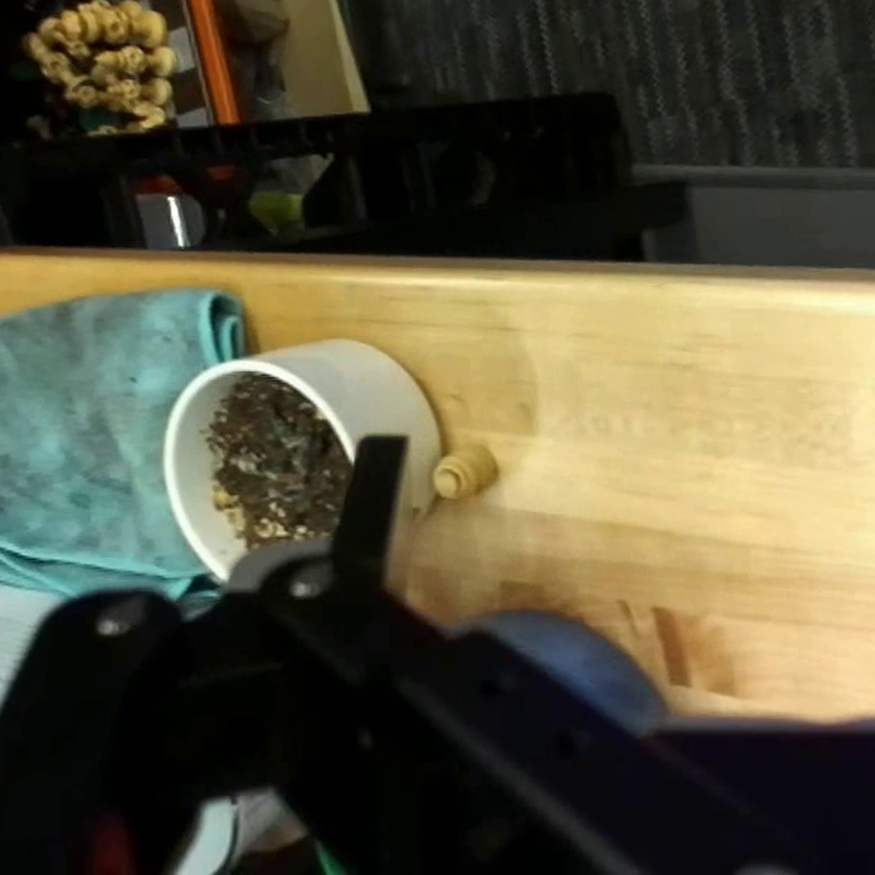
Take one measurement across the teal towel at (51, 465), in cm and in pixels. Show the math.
Physical size ≈ 12.0 cm
Opposite edges: (50, 590), (54, 305)
Size in pixels = √((54 − 50)² + (590 − 305)²) = 285 px
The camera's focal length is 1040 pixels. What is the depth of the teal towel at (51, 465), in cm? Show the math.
Distance = focal length × physical size ÷ size in pixels = 1040 × 12.0 ÷ 285 = 43.8 cm
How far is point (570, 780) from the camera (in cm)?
7.9
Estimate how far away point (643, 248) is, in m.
1.32
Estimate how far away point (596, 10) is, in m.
1.30
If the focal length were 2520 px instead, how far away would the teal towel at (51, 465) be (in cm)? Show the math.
Distance = focal length × physical size ÷ size in pixels = 2520 × 12.0 ÷ 285 = 106.1 cm
